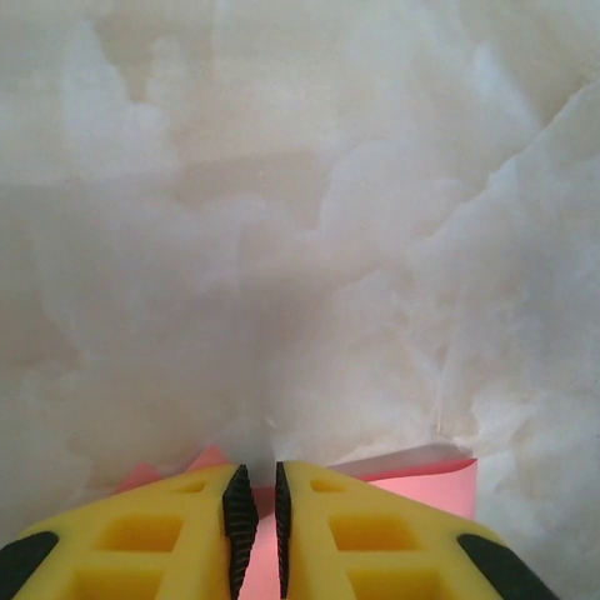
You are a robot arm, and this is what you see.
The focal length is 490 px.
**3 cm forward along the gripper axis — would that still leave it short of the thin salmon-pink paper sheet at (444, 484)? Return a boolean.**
False

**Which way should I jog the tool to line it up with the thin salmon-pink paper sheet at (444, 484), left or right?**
Right, that's it.

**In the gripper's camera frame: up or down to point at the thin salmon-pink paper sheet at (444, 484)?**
The gripper should go down.

